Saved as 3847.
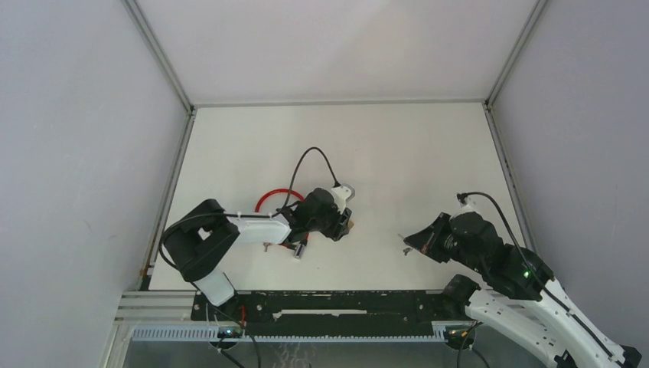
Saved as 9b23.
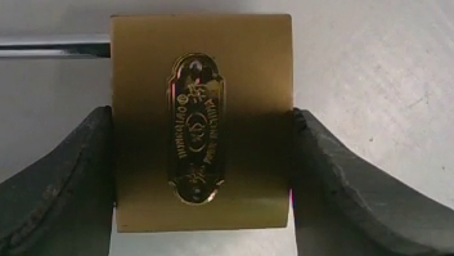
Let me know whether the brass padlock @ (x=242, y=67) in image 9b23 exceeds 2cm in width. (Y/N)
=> Y.
